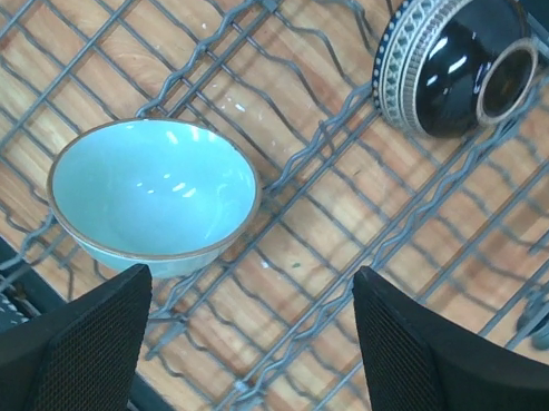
the blue-and-white bowl @ (154, 184) from gripper fingertips - 170 mm
the dark-patterned bowl @ (456, 56) from gripper fingertips - 202 mm
